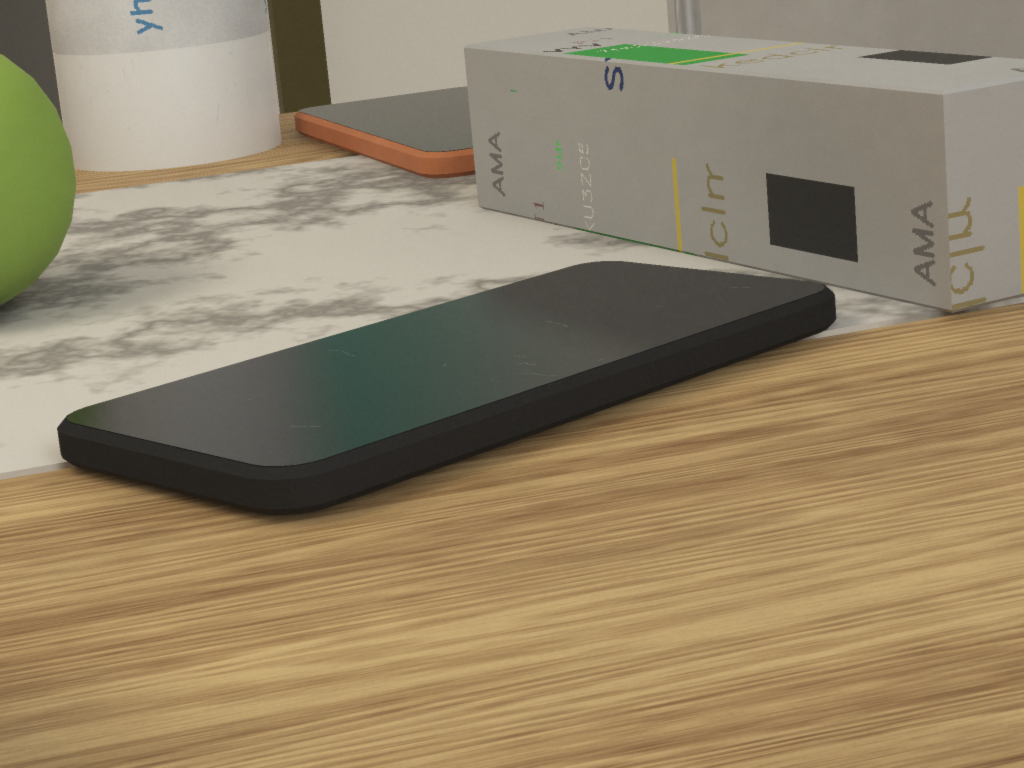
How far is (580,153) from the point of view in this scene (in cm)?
58.0

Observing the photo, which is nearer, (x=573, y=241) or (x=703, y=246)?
(x=703, y=246)

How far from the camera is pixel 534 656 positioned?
0.303 metres

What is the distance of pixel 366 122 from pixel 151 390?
1.170ft

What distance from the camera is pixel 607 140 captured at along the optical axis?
1.860ft

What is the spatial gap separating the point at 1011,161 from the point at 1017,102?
1.2cm

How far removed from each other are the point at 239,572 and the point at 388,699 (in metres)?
0.062

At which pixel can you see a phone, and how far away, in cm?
(437,383), 41.2 cm

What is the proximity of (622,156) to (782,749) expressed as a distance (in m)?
0.312

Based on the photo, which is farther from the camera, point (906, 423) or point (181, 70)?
point (181, 70)

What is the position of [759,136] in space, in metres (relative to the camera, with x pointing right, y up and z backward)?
(0.056, 0.056, -0.510)

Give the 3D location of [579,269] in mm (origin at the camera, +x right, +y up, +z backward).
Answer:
(15, 25, -500)

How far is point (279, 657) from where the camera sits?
311 millimetres

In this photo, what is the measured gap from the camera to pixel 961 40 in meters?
5.202

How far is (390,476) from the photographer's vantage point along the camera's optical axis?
37.8 cm

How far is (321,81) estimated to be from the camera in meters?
3.589

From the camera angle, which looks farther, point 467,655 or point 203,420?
point 203,420

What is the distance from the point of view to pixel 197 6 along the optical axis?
76.5 cm
